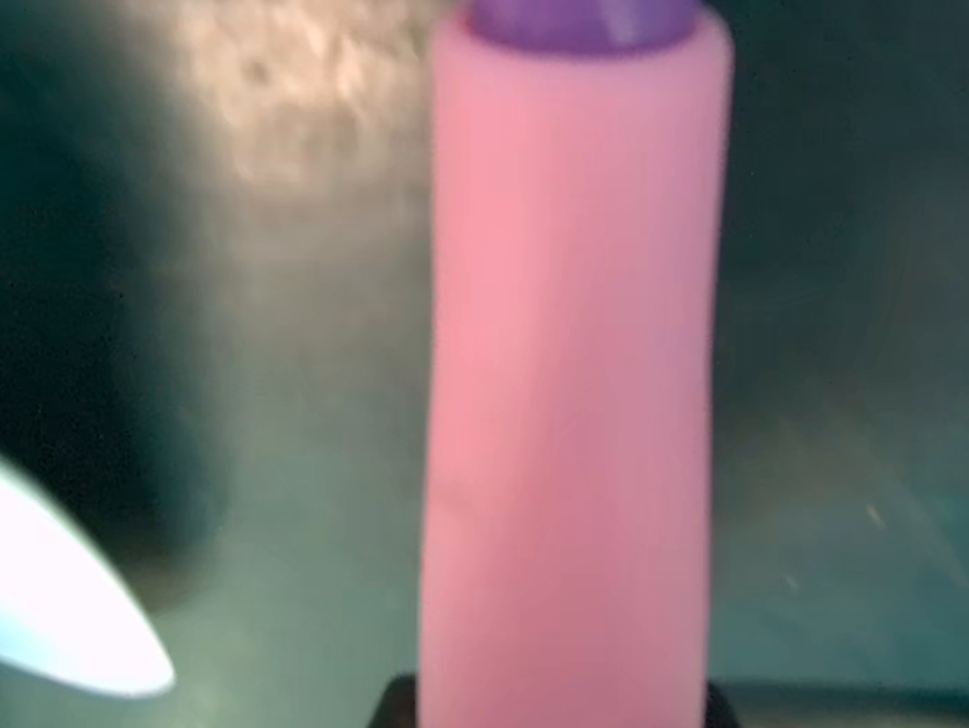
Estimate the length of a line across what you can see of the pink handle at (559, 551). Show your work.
Physical size ~ 2.0 cm
Edges: (425, 548), (707, 555)
Apparent size = sqrt((707 - 425)**2 + (555 - 548)**2) = 282 px
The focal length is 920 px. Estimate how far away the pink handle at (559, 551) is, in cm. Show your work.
Distance = focal length * physical size / apparent size = 920 * 2.0 / 282 = 6.5 cm
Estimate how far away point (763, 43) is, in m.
0.07
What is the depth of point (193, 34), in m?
0.07
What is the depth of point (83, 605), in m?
0.11
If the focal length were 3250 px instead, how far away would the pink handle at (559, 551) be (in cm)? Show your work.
Distance = focal length * physical size / apparent size = 3250 * 2.0 / 282 = 23.0 cm
